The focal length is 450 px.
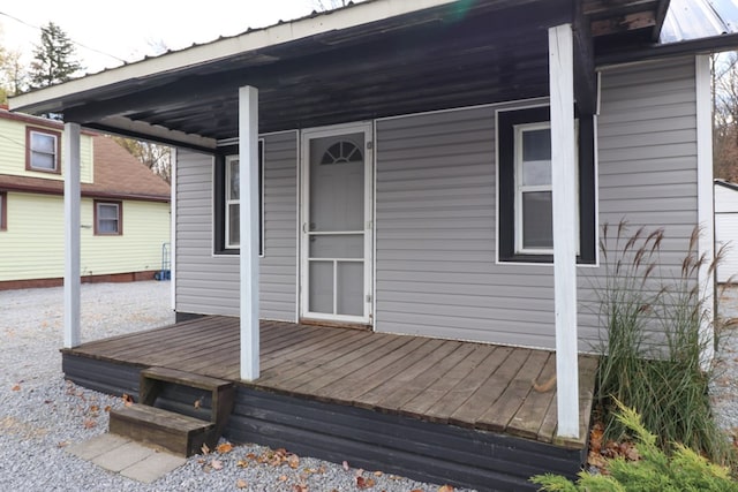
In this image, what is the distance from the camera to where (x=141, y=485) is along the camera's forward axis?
233cm

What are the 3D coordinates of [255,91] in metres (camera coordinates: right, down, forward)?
(-0.73, -1.00, 2.92)

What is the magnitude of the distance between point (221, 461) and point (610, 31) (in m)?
3.48

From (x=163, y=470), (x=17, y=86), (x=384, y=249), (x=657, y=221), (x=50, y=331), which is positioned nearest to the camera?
(x=163, y=470)

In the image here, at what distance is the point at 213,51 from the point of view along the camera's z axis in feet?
8.82

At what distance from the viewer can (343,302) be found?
15.0 ft

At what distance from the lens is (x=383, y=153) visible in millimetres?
4316

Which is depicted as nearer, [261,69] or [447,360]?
[261,69]

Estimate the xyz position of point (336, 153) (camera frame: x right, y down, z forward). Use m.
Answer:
(-0.34, -0.95, 4.64)

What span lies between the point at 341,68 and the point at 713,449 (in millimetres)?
2872

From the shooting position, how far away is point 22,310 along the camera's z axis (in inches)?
294

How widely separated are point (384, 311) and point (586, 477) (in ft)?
9.88

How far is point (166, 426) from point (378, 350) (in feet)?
5.29

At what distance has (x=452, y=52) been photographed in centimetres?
238

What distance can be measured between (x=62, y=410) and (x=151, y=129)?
265 centimetres

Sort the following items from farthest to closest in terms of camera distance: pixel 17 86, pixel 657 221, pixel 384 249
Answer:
1. pixel 17 86
2. pixel 384 249
3. pixel 657 221

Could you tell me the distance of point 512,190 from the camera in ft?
12.3

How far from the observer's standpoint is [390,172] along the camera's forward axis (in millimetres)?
4281

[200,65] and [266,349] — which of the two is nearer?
[200,65]

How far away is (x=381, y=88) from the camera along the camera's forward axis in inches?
139

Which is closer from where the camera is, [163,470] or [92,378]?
[163,470]

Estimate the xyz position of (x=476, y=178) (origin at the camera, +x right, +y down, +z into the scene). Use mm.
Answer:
(931, -587, 3898)

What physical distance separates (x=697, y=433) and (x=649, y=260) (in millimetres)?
1279
